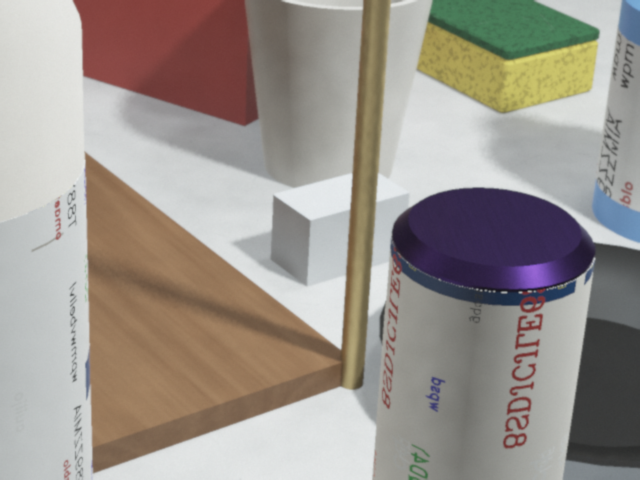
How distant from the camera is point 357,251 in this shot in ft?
1.80

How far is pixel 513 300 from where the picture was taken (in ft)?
1.26

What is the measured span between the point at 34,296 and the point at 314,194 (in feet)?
0.94

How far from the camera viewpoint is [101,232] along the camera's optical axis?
65.4cm

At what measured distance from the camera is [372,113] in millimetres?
525

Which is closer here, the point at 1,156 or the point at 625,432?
the point at 1,156

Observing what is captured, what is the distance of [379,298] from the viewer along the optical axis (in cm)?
63.8

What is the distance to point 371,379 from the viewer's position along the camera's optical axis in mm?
584

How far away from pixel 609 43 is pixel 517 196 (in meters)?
0.52

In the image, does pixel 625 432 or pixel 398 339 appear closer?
pixel 398 339

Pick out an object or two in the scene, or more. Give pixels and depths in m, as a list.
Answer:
- block (325, 227): 0.636 m

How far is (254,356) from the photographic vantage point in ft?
1.88

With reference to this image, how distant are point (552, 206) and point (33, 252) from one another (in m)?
0.14

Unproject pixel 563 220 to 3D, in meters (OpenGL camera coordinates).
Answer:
(0.064, 0.005, -0.409)

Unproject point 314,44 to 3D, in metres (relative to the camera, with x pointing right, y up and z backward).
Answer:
(-0.002, 0.085, -0.678)

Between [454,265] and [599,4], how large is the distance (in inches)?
24.77

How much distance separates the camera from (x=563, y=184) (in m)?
0.74

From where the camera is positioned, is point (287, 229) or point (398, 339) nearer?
point (398, 339)
